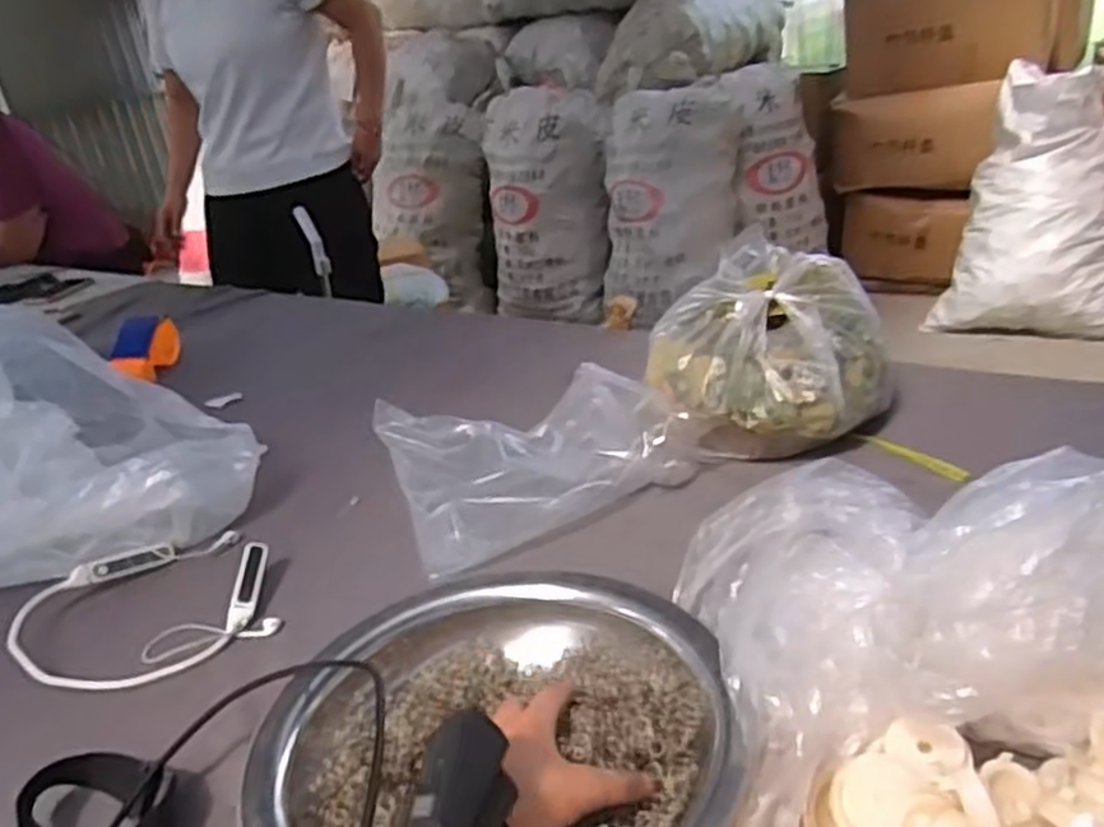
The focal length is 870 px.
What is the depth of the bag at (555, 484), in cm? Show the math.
Edge pixels: (408, 510), (673, 416)
Real size: about 29.4 cm
Size in pixels = sqrt((673 - 408)^2 + (510 - 416)^2) = 281 px
Depth = focal length * real size / size in pixels = 870 * 29.4 / 281 = 91.0 cm
